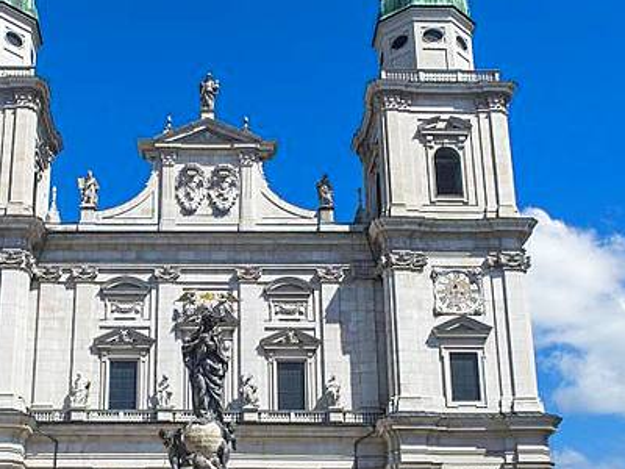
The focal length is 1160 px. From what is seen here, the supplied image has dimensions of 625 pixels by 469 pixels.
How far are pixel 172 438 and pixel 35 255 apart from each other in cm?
2489

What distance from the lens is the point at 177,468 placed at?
75.1ft

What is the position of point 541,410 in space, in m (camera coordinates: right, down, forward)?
(8.67, 6.68, 44.31)

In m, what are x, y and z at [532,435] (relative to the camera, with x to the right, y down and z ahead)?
(8.24, 7.55, 43.80)

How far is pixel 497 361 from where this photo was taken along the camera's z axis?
45.5 m

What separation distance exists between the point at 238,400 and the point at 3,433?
8.98m

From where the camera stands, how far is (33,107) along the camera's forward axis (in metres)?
48.0

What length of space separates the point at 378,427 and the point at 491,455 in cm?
434

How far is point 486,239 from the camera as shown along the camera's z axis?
156ft

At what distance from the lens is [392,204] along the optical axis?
4771 centimetres

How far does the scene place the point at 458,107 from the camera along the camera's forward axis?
50.3 metres

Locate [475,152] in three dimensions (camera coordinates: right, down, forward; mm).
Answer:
(6757, -3367, 49359)

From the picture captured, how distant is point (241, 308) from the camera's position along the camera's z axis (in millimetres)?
46485

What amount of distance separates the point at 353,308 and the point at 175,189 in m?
8.98

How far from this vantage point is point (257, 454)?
142 feet

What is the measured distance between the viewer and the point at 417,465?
42767 mm

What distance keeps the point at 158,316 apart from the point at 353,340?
7.86m

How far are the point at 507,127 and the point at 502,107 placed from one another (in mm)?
912
